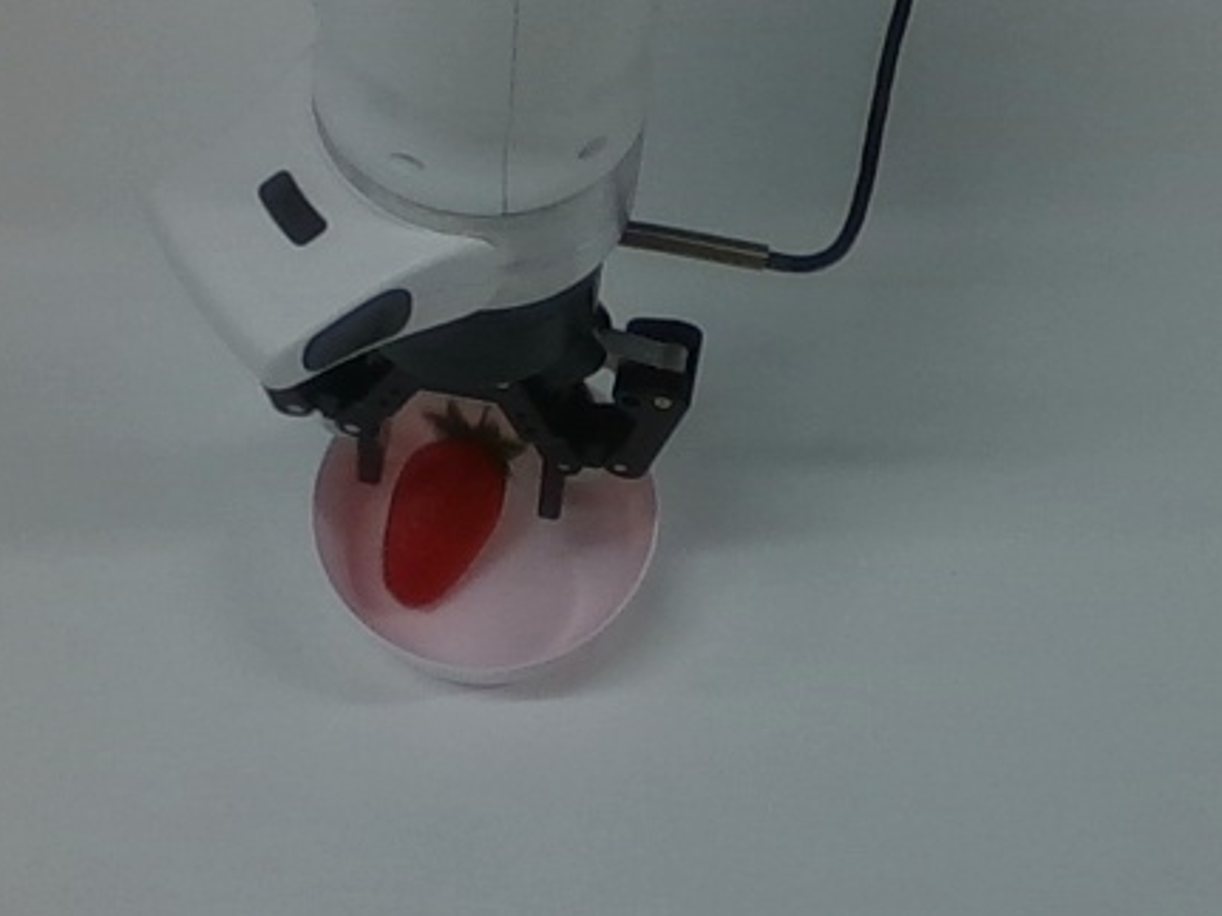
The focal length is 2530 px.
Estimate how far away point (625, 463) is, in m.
0.798
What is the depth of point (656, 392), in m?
0.758
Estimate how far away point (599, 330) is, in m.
0.758
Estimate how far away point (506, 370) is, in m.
0.713
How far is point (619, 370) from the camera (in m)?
0.762
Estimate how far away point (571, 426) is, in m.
0.807
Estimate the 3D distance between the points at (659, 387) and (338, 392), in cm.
11.1
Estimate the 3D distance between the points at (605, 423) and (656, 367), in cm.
5.0
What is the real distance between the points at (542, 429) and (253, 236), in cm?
15.7
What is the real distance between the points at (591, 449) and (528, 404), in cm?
4.8
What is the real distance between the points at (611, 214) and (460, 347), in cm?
6.8
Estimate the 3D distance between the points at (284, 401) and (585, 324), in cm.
12.2
